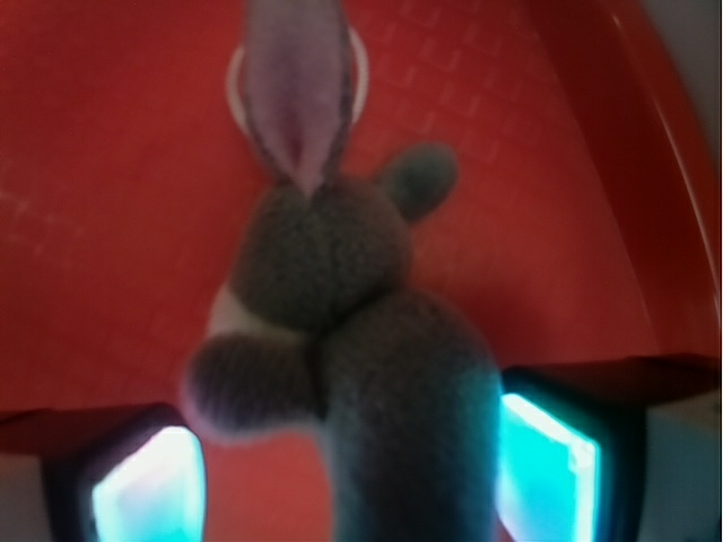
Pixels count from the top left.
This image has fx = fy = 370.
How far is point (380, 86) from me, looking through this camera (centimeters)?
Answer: Around 8.6 cm
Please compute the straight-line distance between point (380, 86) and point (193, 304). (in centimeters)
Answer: Around 6.6 cm
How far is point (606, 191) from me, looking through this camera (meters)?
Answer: Around 0.089 m
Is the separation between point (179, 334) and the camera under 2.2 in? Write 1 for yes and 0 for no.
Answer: 0
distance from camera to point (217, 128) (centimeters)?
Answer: Around 8.3 cm
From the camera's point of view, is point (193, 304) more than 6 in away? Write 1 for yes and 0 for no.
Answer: 0
